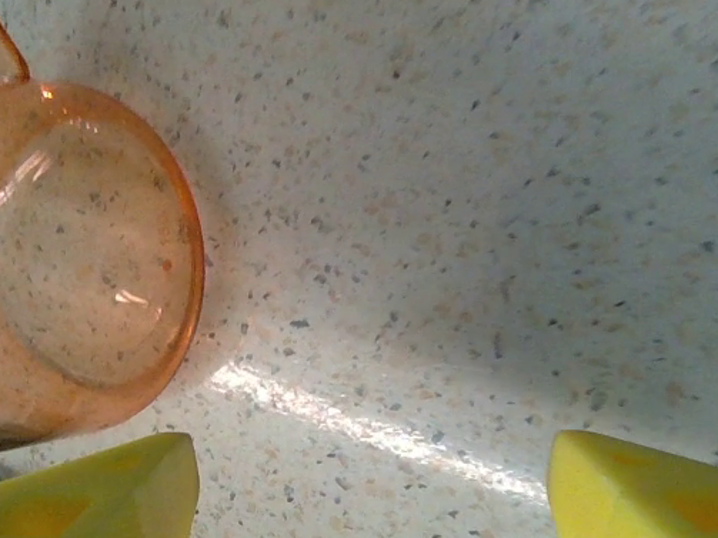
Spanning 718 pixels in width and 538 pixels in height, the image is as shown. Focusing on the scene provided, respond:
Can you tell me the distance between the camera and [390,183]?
0.15m

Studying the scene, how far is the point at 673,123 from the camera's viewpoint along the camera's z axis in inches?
4.86

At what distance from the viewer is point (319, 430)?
160 millimetres

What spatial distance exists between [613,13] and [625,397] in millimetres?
90

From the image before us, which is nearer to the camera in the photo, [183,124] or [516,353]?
[516,353]

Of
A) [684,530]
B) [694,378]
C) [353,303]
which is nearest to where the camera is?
[684,530]

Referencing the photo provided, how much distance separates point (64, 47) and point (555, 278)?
16.4 centimetres

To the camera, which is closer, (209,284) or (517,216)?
(517,216)

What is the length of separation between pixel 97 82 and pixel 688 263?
0.569 feet

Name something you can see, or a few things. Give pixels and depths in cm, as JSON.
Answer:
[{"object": "orange dripper", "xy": [62, 247], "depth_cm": 17.3}]

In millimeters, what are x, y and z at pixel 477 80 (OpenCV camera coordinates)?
(29, -46, 136)

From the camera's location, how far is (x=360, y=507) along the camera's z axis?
15.8cm

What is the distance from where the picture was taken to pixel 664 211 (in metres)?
0.13

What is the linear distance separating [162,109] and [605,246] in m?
0.13

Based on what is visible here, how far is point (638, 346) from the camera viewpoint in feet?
0.43

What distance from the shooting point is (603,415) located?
0.442ft

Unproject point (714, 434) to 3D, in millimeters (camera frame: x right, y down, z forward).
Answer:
(81, 38, 127)

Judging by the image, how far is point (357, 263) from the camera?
0.15 m
